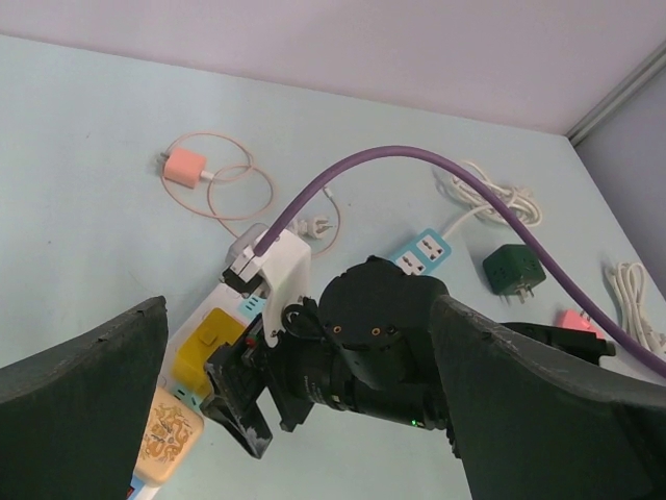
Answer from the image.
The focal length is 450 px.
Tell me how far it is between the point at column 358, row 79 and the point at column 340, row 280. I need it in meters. approximately 0.605 m
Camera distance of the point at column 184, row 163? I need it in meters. approximately 0.556 m
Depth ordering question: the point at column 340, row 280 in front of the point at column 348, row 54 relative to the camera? yes
